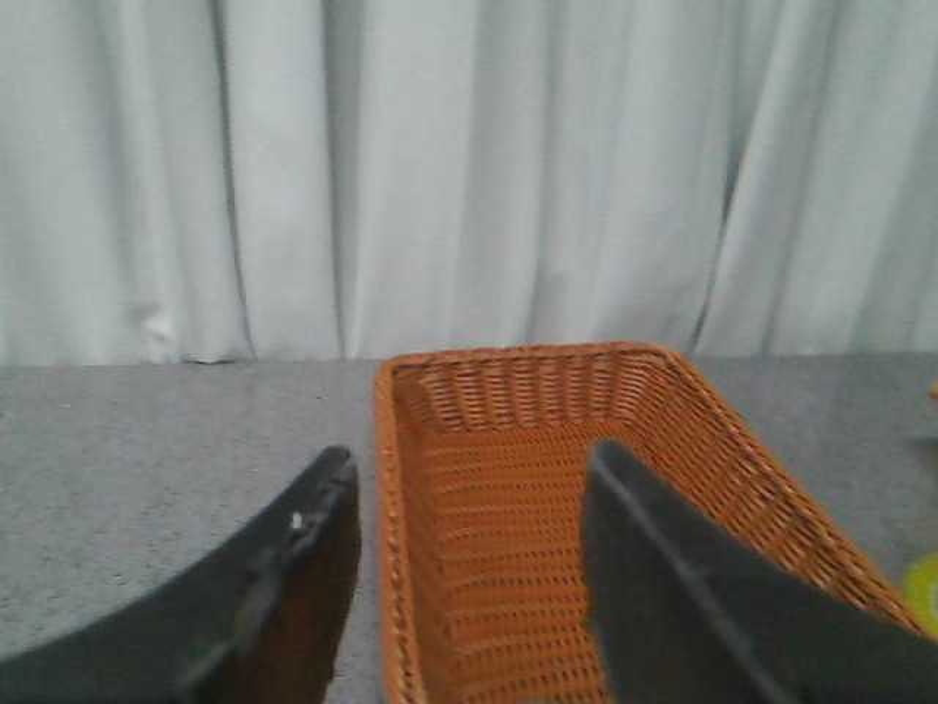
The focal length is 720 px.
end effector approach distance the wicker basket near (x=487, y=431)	15.5 inches
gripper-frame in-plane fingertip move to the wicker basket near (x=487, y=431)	right 0.8 inches, down 8.0 inches
